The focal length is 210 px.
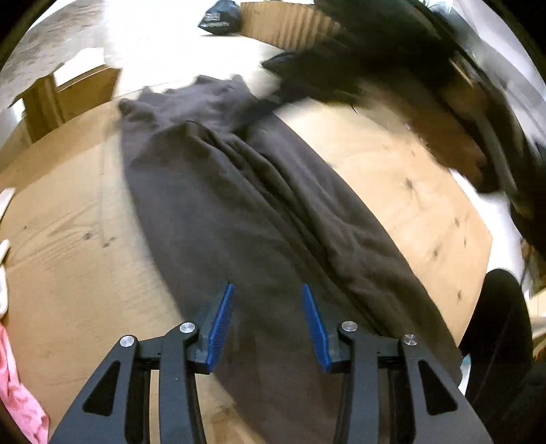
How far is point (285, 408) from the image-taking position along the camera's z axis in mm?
125

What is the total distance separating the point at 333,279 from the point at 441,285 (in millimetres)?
195

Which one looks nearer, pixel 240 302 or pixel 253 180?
pixel 240 302

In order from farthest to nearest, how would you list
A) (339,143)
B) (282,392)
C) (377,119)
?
(377,119)
(339,143)
(282,392)

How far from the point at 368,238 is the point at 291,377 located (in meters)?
0.149

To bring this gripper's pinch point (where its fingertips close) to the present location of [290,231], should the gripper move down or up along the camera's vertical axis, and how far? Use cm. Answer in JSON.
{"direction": "up", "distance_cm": 3.6}

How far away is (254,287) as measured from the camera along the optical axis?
0.555 feet

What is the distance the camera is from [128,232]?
182 millimetres

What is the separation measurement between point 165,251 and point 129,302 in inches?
2.37

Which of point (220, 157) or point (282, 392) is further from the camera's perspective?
point (220, 157)

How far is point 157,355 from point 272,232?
14.5 centimetres

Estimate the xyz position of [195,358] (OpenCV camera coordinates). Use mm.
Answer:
(-28, 48, 66)

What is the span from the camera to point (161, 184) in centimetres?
21.0

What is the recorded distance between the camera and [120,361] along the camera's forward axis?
5.4 centimetres

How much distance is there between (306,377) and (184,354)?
12.1 centimetres

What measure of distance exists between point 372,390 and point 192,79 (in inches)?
22.56

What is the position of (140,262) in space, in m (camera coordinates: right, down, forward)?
(-0.122, 0.028, 0.172)

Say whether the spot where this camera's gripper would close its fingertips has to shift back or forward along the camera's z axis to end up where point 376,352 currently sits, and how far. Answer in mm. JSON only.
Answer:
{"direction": "back", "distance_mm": 68}

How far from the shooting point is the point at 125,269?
165 mm

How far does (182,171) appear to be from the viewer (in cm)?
21.8

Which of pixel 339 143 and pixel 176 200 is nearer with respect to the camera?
pixel 176 200

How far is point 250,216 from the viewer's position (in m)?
0.198

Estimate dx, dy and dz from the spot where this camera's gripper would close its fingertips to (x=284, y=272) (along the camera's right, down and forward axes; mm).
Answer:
(13, -1, 48)

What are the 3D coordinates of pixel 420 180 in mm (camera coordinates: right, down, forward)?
(302, -103, 334)

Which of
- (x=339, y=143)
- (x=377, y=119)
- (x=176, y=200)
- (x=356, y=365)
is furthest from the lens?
(x=377, y=119)

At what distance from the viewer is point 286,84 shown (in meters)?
0.115

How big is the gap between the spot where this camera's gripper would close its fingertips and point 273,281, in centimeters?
4.4
